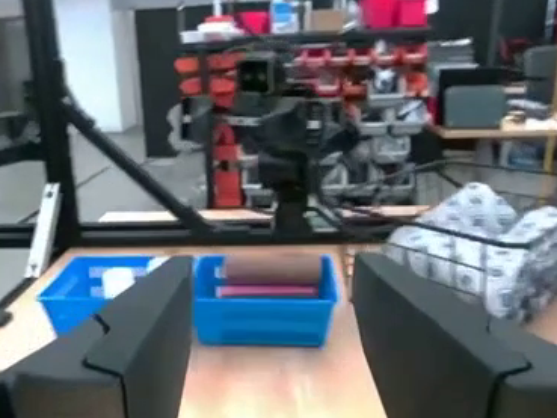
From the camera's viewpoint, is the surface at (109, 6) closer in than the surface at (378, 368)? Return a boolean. false
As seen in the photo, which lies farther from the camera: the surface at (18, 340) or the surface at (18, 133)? the surface at (18, 133)
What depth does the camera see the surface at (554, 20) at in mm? 4592 mm
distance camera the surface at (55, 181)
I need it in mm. 719 mm
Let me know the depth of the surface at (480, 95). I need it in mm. 2270 mm
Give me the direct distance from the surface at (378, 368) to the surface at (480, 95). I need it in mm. 2412 mm
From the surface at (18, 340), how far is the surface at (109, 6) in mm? 4919 mm
